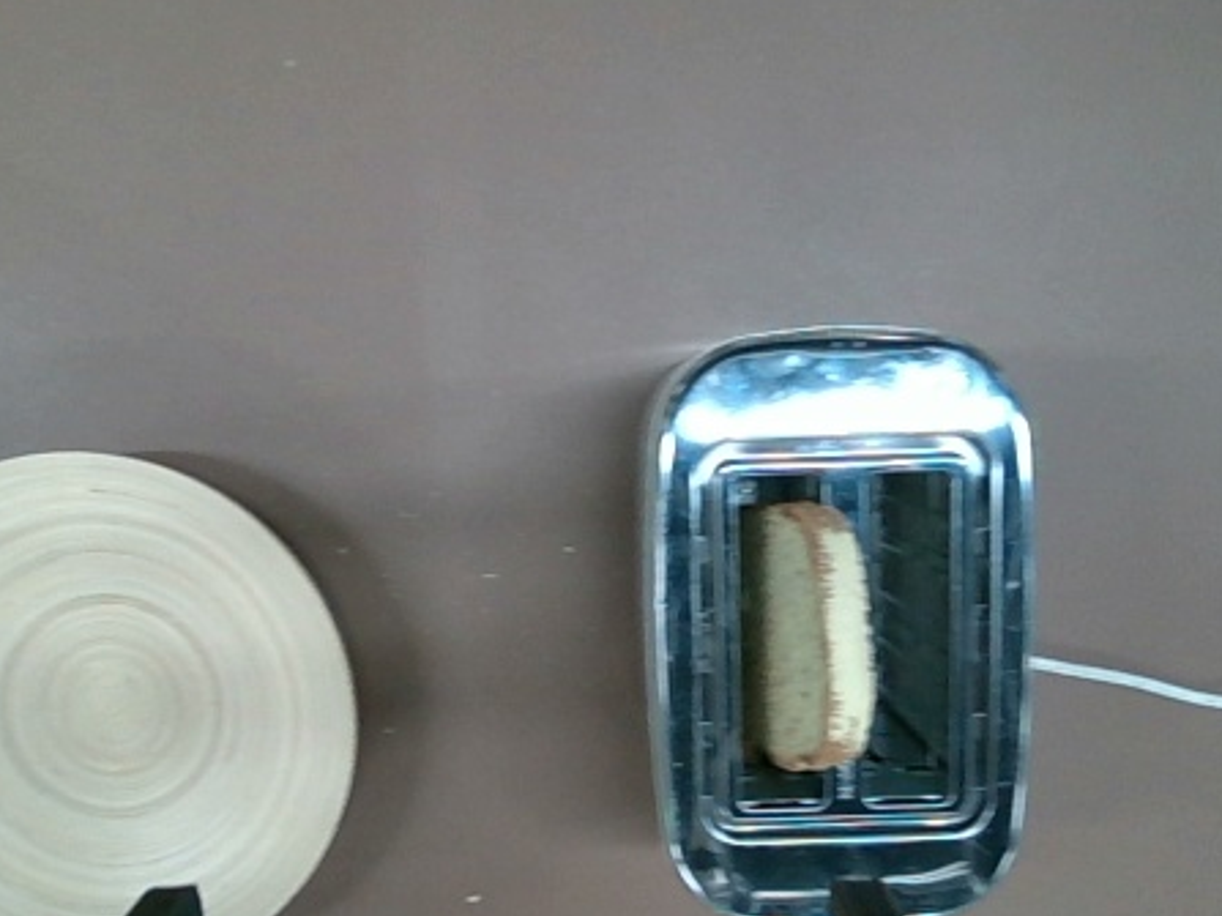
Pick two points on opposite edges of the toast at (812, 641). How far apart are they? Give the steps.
Physical size: about 10.3 cm
Opposite edges: (808, 501), (816, 769)
Apparent size = sqrt((816 - 808)^2 + (769 - 501)^2) = 268 px
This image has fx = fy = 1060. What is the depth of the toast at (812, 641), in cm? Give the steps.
Depth = focal length * physical size / apparent size = 1060 * 10.3 / 268 = 40.7 cm
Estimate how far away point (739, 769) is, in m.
0.443
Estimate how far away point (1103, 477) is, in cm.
60.4
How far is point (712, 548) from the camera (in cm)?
42.7
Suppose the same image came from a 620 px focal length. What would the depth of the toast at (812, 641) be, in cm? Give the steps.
Depth = focal length * physical size / apparent size = 620 * 10.3 / 268 = 23.8 cm
